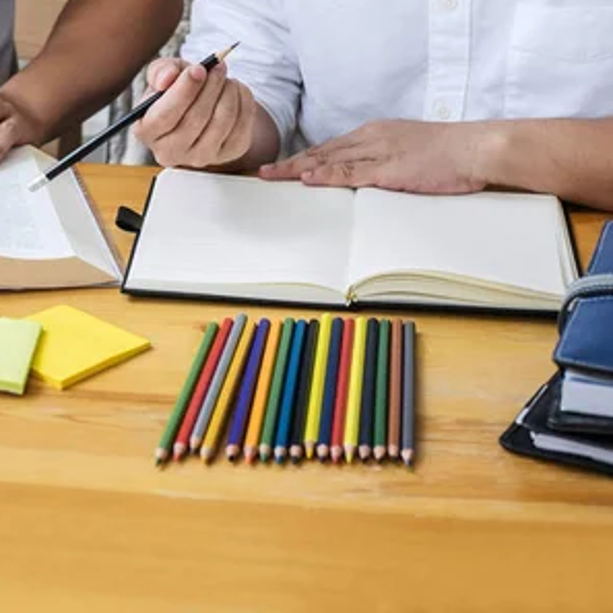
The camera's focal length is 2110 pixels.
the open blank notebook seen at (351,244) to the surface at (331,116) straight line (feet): 1.0
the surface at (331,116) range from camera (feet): 5.5
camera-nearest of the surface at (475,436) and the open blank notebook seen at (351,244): surface at (475,436)
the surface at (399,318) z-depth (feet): 4.3
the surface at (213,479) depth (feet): 3.8
